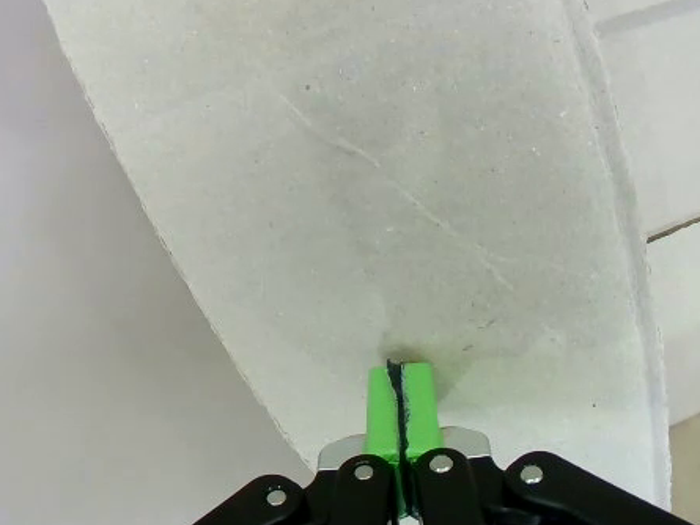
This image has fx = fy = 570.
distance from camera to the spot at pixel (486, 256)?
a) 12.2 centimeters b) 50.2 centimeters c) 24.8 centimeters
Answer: a)
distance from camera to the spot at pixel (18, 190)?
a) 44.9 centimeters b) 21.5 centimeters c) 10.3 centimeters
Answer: b)
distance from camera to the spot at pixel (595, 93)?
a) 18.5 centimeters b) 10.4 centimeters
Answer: b)
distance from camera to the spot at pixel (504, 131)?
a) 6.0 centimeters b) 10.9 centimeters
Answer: b)
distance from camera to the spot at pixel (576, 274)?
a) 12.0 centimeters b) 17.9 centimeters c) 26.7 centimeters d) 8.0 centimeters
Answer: a)
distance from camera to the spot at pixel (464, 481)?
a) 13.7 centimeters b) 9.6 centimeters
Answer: b)
